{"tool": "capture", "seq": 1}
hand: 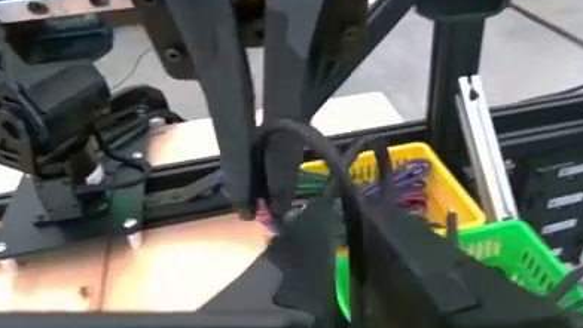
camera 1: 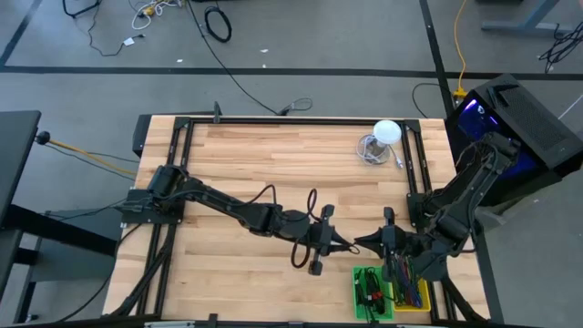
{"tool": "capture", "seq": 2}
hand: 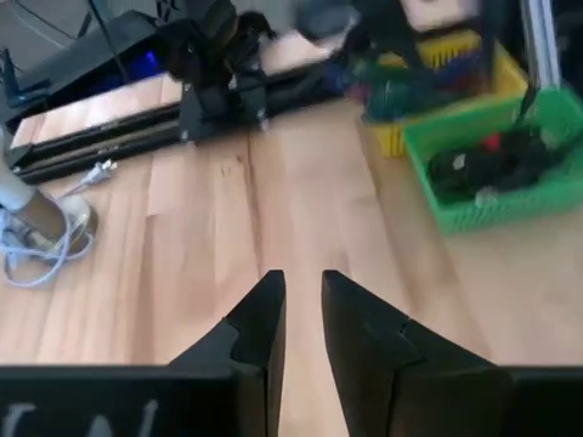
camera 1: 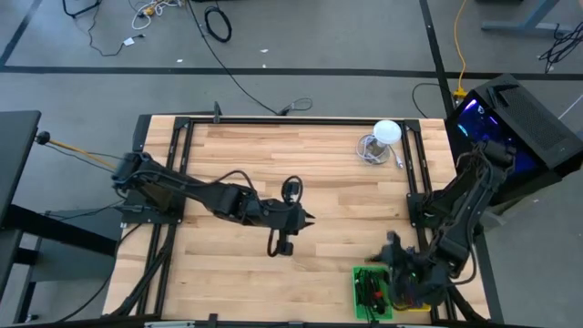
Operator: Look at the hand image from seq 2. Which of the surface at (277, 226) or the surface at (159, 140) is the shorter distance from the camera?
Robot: surface at (277, 226)
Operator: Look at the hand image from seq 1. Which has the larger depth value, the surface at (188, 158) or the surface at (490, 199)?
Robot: surface at (188, 158)
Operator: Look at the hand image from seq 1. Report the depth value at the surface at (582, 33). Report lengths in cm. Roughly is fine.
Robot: 263
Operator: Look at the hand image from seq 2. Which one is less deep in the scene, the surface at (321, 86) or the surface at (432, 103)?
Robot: surface at (432, 103)
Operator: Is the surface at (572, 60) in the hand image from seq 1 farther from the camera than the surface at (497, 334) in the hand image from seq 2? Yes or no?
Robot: Yes
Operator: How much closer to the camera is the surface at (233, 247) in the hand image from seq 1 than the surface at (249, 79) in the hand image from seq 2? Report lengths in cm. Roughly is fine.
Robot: 12
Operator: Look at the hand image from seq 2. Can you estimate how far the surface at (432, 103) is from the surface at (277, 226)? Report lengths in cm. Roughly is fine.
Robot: 20
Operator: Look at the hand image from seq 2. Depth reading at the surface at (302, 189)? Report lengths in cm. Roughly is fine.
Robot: 46
